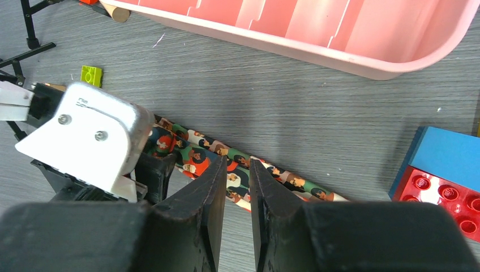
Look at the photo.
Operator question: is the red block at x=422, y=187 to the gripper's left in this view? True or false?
False
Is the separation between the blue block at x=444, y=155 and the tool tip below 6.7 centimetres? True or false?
False
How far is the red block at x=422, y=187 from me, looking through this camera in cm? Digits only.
17.1
